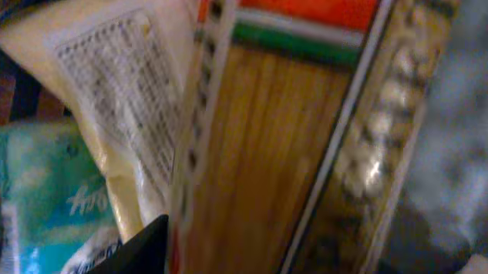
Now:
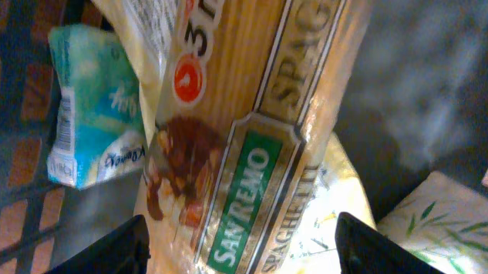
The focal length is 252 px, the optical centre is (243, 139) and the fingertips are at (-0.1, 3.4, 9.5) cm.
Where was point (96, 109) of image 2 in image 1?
[48, 222]
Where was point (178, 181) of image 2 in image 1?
out of view
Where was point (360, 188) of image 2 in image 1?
out of view
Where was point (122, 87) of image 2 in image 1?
[84, 186]
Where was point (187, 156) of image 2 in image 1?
out of view
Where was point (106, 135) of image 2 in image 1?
[64, 247]
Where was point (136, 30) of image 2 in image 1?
[94, 121]
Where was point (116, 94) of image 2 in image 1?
[76, 196]
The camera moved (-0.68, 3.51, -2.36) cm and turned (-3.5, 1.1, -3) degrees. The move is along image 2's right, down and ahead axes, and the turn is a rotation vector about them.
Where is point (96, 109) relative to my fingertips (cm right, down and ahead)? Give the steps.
Same point in image 1: (48, 222)
Lens distortion: small
Without the rotation = (48, 222) rotated by (3.5, -1.1, 3) degrees = (40, 196)
Shift in y = 196 - 109 = 87 px
Pixels from centre = 196 - 139 = 57 px
Depth = (focal length × move down - pixels from centre × move ahead) / shift = (252 × 3.51 - 57 × (-2.36)) / 87 = (884.52 - (-134.52)) / 87 = 1019.04 / 87 = 11.7 cm
Right of the camera = (x - centre x) × depth / focal length = (96 - 243) × 11.7 / 252 = -6.8 cm
Down from the camera = (y - centre y) × depth / focal length = (109 - 139) × 11.7 / 252 = -1.4 cm
Offset = (right, down, depth) - fingertips = (-6.8, -1.4, 11.7) - (-0.1, 3.4, 9.5) = (-6.7, -4.8, 2.2) cm
Between the fingers? no
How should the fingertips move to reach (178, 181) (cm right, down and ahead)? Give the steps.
Same point in image 1: out of view, so can't triangulate
Depth by eye ≈ 10.2 cm
Right of the camera = (x - centre x) × depth / focal length = (178 - 243) × 10.2 / 252 = -2.6 cm
Down from the camera = (y - centre y) × depth / focal length = (181 - 139) × 10.2 / 252 = 1.7 cm
Offset = (right, down, depth) - fingertips = (-2.6, 1.7, 10.2) - (-0.1, 3.4, 9.5) = (-2.5, -1.7, 0.7) cm
Between the fingers? maybe
